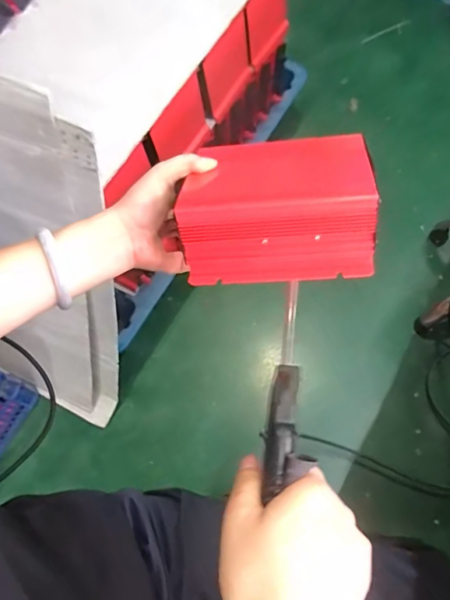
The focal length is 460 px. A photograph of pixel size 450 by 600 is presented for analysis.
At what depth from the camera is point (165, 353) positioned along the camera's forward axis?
1141 millimetres

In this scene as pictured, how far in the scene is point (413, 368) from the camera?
3.454 ft

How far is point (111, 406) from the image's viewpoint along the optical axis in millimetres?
1054

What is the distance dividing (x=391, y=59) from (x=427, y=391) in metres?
0.999

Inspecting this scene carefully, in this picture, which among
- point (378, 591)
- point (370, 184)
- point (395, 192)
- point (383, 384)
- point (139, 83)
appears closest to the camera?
point (370, 184)

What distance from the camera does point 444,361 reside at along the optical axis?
1039 millimetres

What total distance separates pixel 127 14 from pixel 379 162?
71.5 cm

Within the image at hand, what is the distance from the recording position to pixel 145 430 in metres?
1.056

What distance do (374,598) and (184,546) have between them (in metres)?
0.211

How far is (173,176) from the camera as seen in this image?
447 mm

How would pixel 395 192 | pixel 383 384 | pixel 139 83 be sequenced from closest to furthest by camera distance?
pixel 139 83, pixel 383 384, pixel 395 192

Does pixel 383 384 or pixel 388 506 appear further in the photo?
pixel 383 384

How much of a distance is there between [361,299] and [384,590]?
2.760ft

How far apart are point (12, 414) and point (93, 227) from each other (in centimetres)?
77.6

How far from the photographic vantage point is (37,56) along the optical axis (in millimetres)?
937

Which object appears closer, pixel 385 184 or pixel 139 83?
pixel 139 83

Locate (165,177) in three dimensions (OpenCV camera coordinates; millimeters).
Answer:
(-54, -109, 445)

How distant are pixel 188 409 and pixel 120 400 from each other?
0.535 feet

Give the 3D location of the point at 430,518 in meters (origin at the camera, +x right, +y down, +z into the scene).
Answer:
(0.432, 0.460, 0.883)

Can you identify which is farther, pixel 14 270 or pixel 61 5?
pixel 61 5

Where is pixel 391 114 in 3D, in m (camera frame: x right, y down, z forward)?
(0.474, -0.509, 1.344)

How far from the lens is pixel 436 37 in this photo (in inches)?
55.08

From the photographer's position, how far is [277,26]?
1.109 meters
